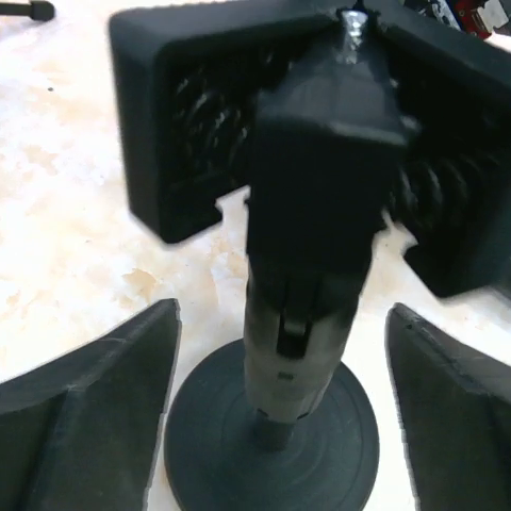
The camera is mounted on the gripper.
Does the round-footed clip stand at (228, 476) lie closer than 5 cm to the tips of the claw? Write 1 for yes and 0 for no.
0
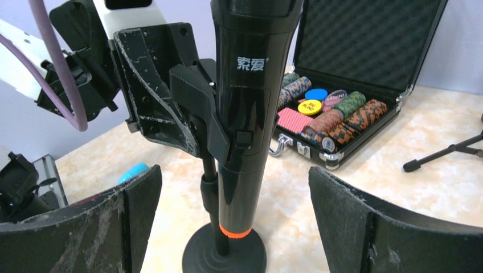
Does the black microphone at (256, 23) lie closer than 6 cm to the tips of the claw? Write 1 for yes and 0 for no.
0
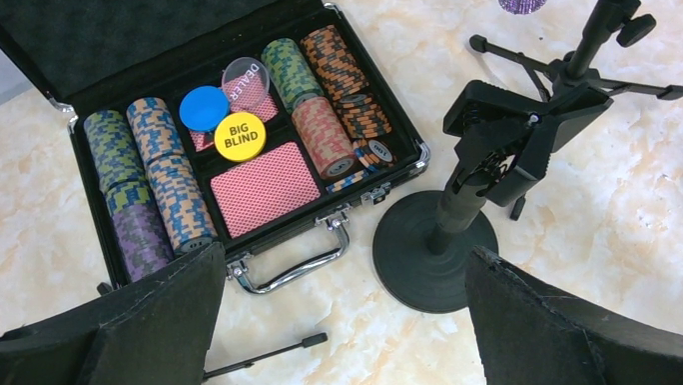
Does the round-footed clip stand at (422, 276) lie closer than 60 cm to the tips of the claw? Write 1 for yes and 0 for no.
1
